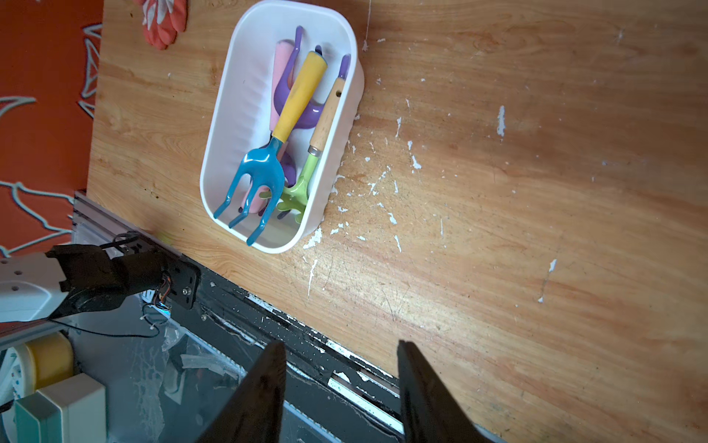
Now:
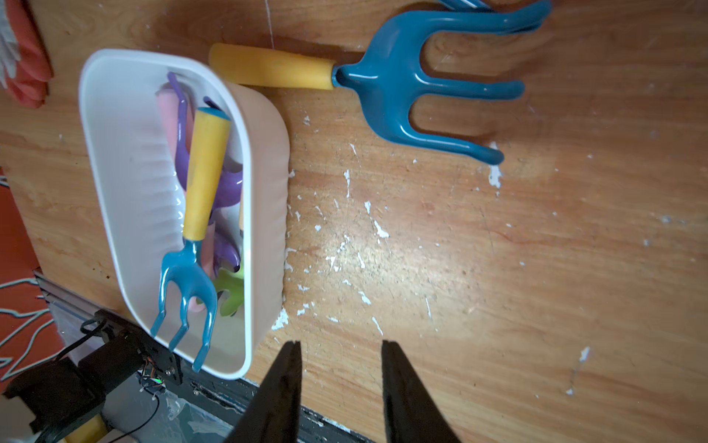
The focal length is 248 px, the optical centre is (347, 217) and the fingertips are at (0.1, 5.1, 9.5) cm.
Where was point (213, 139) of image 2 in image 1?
[315, 74]
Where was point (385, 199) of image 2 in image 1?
[424, 140]
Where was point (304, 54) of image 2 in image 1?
[387, 39]
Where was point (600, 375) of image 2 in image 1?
[563, 283]
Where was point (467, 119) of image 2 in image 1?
[487, 90]
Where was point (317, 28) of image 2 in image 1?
[400, 25]
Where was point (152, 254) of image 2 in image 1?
[229, 159]
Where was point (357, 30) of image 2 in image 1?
[426, 29]
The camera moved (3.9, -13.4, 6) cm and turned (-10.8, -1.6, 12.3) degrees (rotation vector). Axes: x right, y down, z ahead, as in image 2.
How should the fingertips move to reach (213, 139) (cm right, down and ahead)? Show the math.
Match in image 1: (315, 74)
Lens distortion: small, but non-square pixels can throw off triangulation
Estimated depth ~ 19.6 cm
Right of the camera ~ -10.6 cm
Down from the camera ~ -5.7 cm
From the fingertips = (right, down, depth) - fingertips = (-10.6, -5.7, 19.6) - (0.1, 5.1, 9.5) = (-10.7, -10.8, 10.1) cm
Between the fingers? no
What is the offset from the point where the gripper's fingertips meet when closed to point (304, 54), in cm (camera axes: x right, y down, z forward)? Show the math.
Match in image 1: (387, 39)
Lens distortion: small, but non-square pixels can throw off triangulation
Estimated depth ~ 18.4 cm
Right of the camera ~ -3.2 cm
Down from the camera ~ -11.2 cm
From the fingertips = (right, down, depth) - fingertips = (-3.2, -11.2, 18.4) - (0.1, 5.1, 9.5) = (-3.3, -16.3, 8.9) cm
Between the fingers? no
